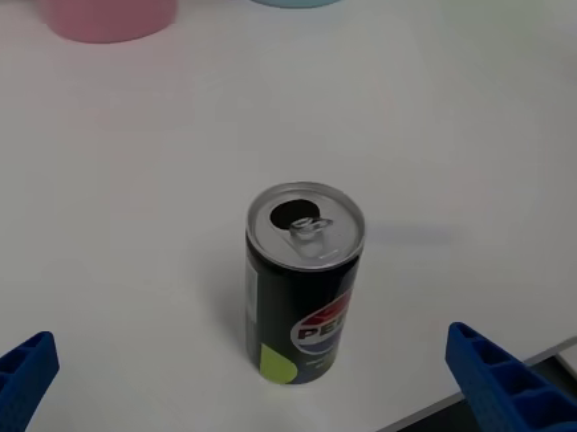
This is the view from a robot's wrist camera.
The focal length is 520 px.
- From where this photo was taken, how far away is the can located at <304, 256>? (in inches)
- about 9 in
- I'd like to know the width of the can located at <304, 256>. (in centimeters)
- about 5 cm
